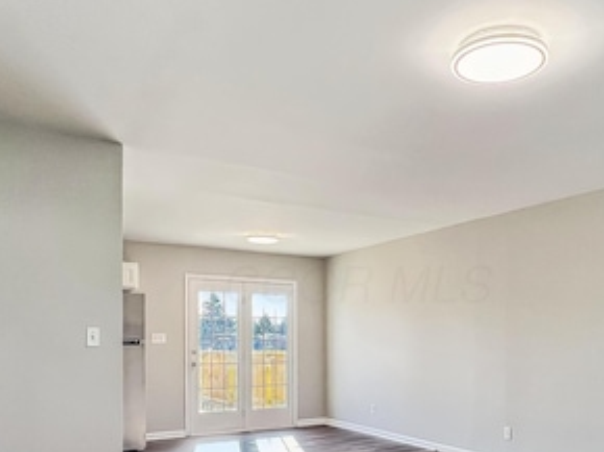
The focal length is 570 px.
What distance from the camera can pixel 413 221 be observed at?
6.24 metres

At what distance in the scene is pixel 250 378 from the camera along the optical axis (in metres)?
8.02

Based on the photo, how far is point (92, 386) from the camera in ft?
11.9

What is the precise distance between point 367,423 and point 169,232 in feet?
11.8

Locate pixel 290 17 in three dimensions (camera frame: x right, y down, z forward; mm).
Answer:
(-29, -811, 2398)

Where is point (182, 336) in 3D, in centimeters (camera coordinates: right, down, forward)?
(-155, 150, 771)

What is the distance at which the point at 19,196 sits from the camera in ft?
11.9

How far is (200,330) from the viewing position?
782cm

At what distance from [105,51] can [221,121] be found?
0.91m

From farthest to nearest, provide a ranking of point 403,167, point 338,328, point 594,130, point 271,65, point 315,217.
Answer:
point 338,328 → point 315,217 → point 403,167 → point 594,130 → point 271,65

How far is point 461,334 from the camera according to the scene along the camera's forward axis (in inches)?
240

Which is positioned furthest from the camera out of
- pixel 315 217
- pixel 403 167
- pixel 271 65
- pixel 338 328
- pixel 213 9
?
pixel 338 328

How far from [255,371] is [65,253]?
15.9 feet

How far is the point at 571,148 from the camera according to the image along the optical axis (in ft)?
12.3

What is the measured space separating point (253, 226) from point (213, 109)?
3212 mm

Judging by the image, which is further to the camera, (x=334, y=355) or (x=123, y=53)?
(x=334, y=355)

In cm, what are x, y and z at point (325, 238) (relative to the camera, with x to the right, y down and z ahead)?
(34, 19, 724)

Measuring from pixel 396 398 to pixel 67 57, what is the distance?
561 cm

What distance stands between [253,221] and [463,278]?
2370mm

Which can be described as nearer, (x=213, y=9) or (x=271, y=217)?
(x=213, y=9)

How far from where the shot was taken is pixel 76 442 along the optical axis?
3538mm

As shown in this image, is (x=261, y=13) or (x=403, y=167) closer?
(x=261, y=13)

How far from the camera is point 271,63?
2.79 metres
